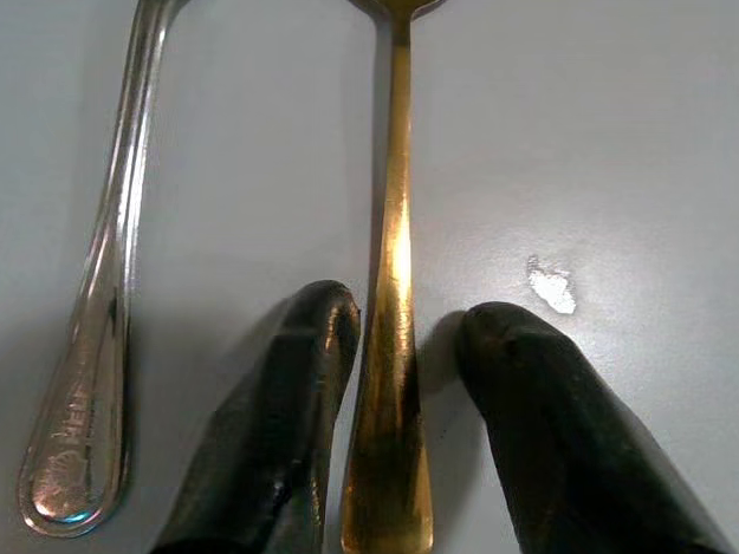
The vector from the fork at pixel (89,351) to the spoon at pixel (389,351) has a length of 6.0 cm.
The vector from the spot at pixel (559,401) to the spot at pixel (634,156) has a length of 8.4 cm.
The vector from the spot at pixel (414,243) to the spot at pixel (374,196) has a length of 1.4 cm.
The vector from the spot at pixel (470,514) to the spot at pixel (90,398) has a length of 7.8 cm.
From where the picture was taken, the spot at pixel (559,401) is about 6.4 cm away.
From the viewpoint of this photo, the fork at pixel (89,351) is 9.4 cm away.
